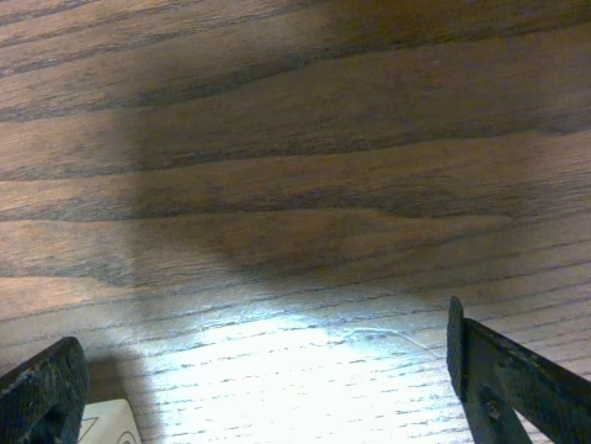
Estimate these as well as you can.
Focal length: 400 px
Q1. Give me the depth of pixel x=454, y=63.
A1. Roughly 4.2 inches.

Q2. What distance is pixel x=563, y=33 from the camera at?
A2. Roughly 4.2 inches.

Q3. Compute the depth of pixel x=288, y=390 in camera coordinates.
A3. Roughly 4.7 inches.

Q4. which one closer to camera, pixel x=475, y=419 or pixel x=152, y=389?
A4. Pixel x=475, y=419.

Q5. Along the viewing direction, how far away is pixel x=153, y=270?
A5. Roughly 4.6 inches.

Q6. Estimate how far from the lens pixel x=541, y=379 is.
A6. Roughly 2.7 inches.

